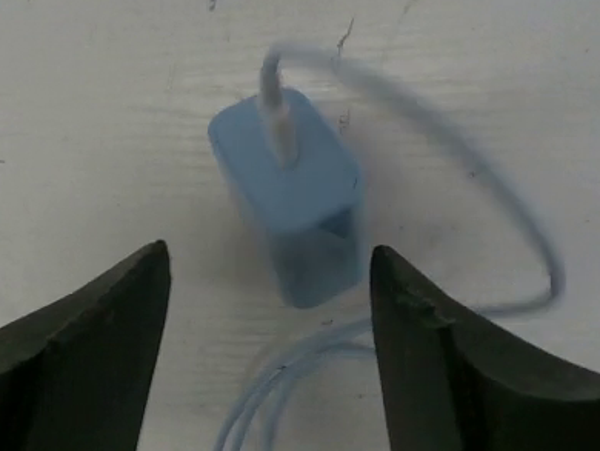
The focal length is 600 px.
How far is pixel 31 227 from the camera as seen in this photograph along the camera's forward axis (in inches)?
8.13

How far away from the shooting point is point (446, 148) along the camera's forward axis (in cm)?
19.3

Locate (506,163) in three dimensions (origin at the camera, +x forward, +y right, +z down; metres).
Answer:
(0.192, 0.066, -0.020)

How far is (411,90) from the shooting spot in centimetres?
19.1

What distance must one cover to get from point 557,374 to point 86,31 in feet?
0.589

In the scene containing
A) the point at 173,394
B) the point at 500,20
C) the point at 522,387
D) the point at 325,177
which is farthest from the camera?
the point at 173,394

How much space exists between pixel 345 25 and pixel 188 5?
0.052 meters

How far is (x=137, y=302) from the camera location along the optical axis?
120 millimetres

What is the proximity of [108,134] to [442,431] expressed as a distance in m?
0.156

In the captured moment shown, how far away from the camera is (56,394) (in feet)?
0.266

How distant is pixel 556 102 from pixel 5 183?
0.185 meters

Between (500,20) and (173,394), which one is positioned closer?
(500,20)

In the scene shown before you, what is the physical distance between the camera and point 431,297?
0.108 metres

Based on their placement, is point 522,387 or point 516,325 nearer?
point 522,387

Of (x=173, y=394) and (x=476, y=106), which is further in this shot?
(x=173, y=394)

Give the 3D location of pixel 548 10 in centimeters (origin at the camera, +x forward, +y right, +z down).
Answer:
(18.5, 7.8, -6.8)

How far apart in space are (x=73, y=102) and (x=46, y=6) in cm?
3.3

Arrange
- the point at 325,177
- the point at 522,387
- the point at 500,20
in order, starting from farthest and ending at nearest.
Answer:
the point at 500,20
the point at 325,177
the point at 522,387

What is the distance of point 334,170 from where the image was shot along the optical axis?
116 millimetres

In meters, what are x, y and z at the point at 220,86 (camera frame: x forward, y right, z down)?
(0.195, -0.026, -0.045)

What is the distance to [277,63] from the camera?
18.7 cm

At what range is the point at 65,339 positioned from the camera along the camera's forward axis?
87mm

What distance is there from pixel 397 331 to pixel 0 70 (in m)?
0.164
